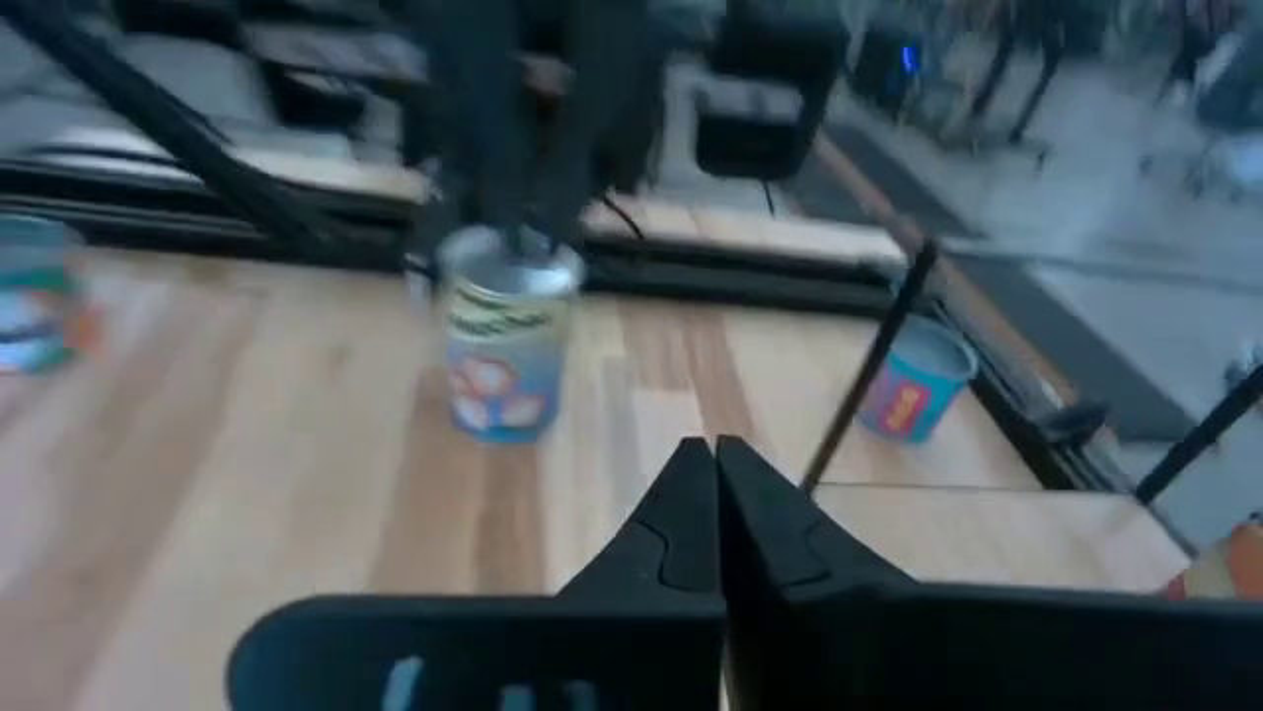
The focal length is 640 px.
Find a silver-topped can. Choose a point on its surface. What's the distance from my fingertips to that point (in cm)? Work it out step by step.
Where the fingertips would meet: at (701, 467), depth ≈ 10.9 cm
Silver-topped can: at (510, 293), depth ≈ 29.5 cm
Forward = object depth - fingertip depth = 29.5 - 10.9 = 18.6 cm
Right of the fingertips ≈ -7.0 cm
Down from the fingertips ≈ -4.9 cm
Distance = sqrt(forward^2 + right^2 + down^2) = sqrt(18.6^2 + (-7.0)^2 + (-4.9)^2) = 20.5 cm
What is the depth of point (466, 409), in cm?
34.1
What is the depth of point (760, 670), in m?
0.072
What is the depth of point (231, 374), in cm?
35.5
